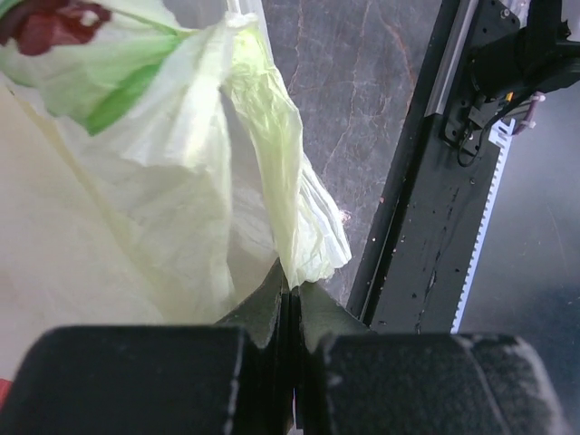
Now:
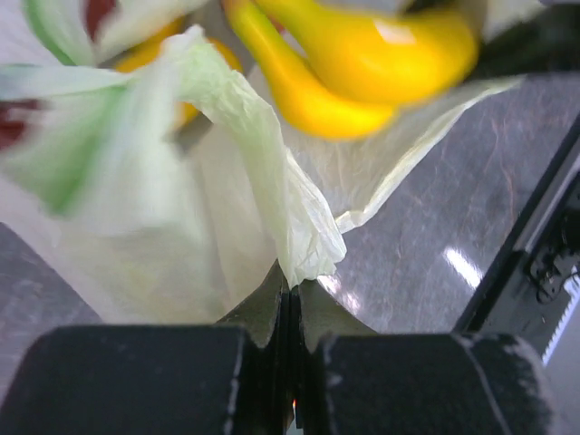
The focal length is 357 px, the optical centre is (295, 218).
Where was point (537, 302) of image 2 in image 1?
[461, 166]
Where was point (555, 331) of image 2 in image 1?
[490, 189]
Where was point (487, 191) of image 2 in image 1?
[371, 58]
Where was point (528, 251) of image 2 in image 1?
[440, 112]
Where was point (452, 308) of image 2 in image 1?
[365, 205]
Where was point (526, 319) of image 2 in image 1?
[455, 188]
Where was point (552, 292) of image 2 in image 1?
[476, 149]
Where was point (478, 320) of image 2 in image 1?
[402, 207]
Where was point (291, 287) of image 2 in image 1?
on the gripper
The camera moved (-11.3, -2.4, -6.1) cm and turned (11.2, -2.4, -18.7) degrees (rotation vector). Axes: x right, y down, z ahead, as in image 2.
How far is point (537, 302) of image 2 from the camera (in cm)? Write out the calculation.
Match in image 1: (461, 166)
Lens distortion: small
With the camera's turn undone = (461, 166) rotated by (-11.2, 2.4, 18.7) degrees = (477, 294)
Parallax in x = 477 - 537 = -60 px
Pixels from centre = 477 - 295 = 182 px
Depth = (focal length × move right - pixels from centre × move ahead) / parallax = (357 × (-11.3) - 182 × (-6.1)) / (-60) = (-4034.1 - (-1110.2)) / (-60) = -2923.9 / (-60) = 48.7 cm
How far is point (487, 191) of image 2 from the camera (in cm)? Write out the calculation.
Match in image 1: (371, 58)
Lens distortion: small
With the camera's turn undone = (371, 58) rotated by (-11.2, 2.4, 18.7) degrees = (416, 166)
Parallax in x = 416 - 487 = -71 px
Pixels from centre = 416 - 295 = 121 px
Depth = (focal length × move right - pixels from centre × move ahead) / parallax = (357 × (-11.3) - 121 × (-6.1)) / (-71) = (-4034.1 - (-738.1)) / (-71) = -3296 / (-71) = 46.4 cm
